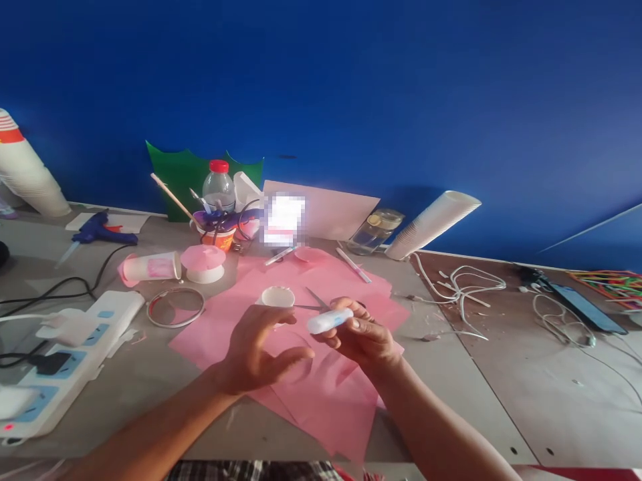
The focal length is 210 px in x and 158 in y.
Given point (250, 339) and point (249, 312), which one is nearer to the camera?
point (250, 339)

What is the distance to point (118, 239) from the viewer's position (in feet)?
1.233

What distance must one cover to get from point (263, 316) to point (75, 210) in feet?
1.927

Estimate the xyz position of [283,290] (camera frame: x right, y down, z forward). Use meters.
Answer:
(-0.061, 0.106, 0.331)

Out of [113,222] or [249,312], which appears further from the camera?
[113,222]

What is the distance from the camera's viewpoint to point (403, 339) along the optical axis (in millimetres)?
419

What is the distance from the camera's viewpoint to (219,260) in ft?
1.137

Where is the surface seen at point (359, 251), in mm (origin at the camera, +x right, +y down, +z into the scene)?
(100, 40, 608)

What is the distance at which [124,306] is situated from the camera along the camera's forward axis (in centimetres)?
26.8

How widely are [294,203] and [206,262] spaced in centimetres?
25.6

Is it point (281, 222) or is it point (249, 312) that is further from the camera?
point (281, 222)

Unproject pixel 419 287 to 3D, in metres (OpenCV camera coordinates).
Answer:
(0.224, 0.147, 0.549)

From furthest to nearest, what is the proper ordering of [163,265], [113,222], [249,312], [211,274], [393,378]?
[113,222] > [211,274] > [163,265] > [393,378] > [249,312]

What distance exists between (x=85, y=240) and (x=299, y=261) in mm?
449

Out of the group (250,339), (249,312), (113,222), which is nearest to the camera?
(250,339)

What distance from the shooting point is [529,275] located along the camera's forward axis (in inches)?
28.95

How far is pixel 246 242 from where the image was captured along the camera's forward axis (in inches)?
19.46

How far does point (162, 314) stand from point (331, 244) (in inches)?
16.46

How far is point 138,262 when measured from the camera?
309 mm

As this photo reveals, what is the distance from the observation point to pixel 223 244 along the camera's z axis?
1.354 ft

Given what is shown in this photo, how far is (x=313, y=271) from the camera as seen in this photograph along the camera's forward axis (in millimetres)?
475

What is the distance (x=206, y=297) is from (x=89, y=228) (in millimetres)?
320

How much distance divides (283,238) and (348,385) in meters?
0.391
